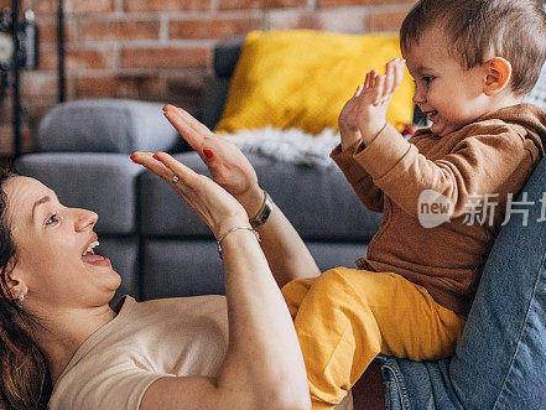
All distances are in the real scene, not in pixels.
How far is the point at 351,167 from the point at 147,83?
202 centimetres

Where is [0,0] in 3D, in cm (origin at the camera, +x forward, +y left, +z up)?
(312, 110, 83)

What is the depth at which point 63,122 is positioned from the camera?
2.14m

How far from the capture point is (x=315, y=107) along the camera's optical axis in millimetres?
2273

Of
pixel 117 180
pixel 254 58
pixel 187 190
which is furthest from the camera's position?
pixel 254 58

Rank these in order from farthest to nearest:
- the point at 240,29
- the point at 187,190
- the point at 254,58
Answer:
the point at 240,29 → the point at 254,58 → the point at 187,190

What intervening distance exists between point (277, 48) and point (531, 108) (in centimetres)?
136

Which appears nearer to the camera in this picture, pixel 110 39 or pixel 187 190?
pixel 187 190

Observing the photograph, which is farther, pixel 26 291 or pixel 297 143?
pixel 297 143

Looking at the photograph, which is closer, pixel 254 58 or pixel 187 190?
pixel 187 190

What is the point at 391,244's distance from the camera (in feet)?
3.75

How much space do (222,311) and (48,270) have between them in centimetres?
24

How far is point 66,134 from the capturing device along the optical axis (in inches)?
83.9

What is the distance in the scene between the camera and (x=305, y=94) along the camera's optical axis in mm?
2304

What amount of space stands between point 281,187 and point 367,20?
4.01 feet

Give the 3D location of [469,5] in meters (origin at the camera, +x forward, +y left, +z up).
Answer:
(1.10, -0.26, 0.27)

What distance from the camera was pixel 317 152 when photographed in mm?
1936

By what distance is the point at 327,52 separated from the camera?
240 centimetres

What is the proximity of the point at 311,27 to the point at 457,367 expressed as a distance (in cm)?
211

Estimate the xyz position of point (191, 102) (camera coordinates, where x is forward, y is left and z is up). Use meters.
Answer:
(3.06, 0.32, 0.40)

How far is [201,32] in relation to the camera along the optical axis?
9.91 feet

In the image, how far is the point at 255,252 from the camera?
0.95 metres

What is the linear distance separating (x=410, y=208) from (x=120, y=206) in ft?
3.67
